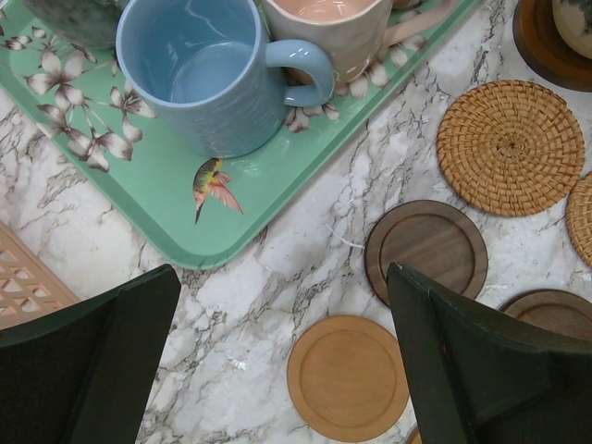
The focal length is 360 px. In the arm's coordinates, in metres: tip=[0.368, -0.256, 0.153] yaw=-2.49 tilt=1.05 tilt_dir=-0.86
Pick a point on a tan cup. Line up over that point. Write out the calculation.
Tan cup: pixel (350, 30)
Going straight down, the gripper lands at: (307, 280)
Error right in the image ~ 0.034 m
Error up in the image ~ 0.144 m
Image right, in the arm's axes = (cos(yaw), sin(yaw)) = (cos(-2.49), sin(-2.49)) = (-0.795, -0.606)
Image up, in the arm's axes = (-sin(yaw), cos(yaw)) = (0.606, -0.795)
Move = error right * image right + error up * image up = 0.034 * (-0.795, -0.606) + 0.144 * (0.606, -0.795) = (0.060, -0.135) m
New position = tip + move = (0.368, -0.256) + (0.060, -0.135) = (0.428, -0.391) m
Distance to move = sqrt(0.060**2 + (-0.135)**2) = 0.148 m
Lined up before moving (within 0.02 m)? 0.148 >= 0.02, so no
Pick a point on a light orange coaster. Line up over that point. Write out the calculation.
Light orange coaster: pixel (348, 388)
Going straight down, the gripper lands at: (307, 280)
Error right in the image ~ 0.029 m
Error up in the image ~ -0.079 m
Image right, in the arm's axes = (cos(yaw), sin(yaw)) = (cos(-2.49), sin(-2.49)) = (-0.795, -0.606)
Image up, in the arm's axes = (-sin(yaw), cos(yaw)) = (0.606, -0.795)
Move = error right * image right + error up * image up = 0.029 * (-0.795, -0.606) + (-0.079) * (0.606, -0.795) = (-0.071, 0.045) m
New position = tip + move = (0.368, -0.256) + (-0.071, 0.045) = (0.297, -0.211) m
Distance to move = sqrt((-0.071)**2 + 0.045**2) = 0.084 m
Lined up before moving (within 0.02 m)? 0.084 >= 0.02, so no
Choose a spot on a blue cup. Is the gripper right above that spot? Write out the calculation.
Blue cup: pixel (200, 59)
Going straight down, the gripper lands at: (307, 280)
Error right in the image ~ -0.083 m
Error up in the image ~ 0.178 m
Image right, in the arm's axes = (cos(yaw), sin(yaw)) = (cos(-2.49), sin(-2.49)) = (-0.795, -0.606)
Image up, in the arm's axes = (-sin(yaw), cos(yaw)) = (0.606, -0.795)
Move = error right * image right + error up * image up = -0.083 * (-0.795, -0.606) + 0.178 * (0.606, -0.795) = (0.174, -0.091) m
New position = tip + move = (0.368, -0.256) + (0.174, -0.091) = (0.542, -0.347) m
Distance to move = sqrt(0.174**2 + (-0.091)**2) = 0.196 m
Lined up (within 0.02 m)? 0.196 >= 0.02, so no
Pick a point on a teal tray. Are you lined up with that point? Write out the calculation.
Teal tray: pixel (72, 92)
Going straight down, the gripper lands at: (307, 280)
Error right in the image ~ -0.205 m
Error up in the image ~ 0.166 m
Image right, in the arm's axes = (cos(yaw), sin(yaw)) = (cos(-2.49), sin(-2.49)) = (-0.795, -0.606)
Image up, in the arm's axes = (-sin(yaw), cos(yaw)) = (0.606, -0.795)
Move = error right * image right + error up * image up = -0.205 * (-0.795, -0.606) + 0.166 * (0.606, -0.795) = (0.264, -0.008) m
New position = tip + move = (0.368, -0.256) + (0.264, -0.008) = (0.632, -0.264) m
Distance to move = sqrt(0.264**2 + (-0.008)**2) = 0.264 m
Lined up (within 0.02 m)? 0.264 >= 0.02, so no
